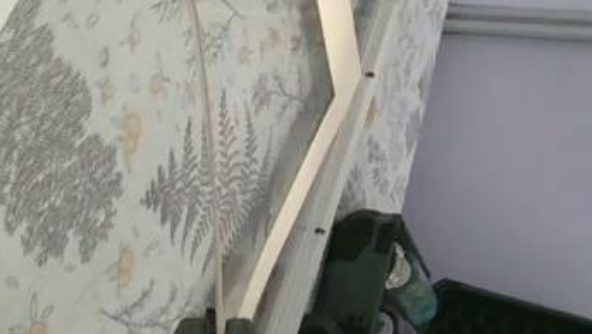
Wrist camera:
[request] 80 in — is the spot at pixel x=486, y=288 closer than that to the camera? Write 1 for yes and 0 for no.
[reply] 1
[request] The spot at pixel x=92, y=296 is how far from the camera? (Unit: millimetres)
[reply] ~300 mm
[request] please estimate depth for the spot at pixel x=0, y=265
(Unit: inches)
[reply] ~9.7 in
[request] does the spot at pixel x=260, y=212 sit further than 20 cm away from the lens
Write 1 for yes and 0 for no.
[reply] 1
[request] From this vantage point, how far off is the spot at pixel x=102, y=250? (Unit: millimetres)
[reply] ~304 mm
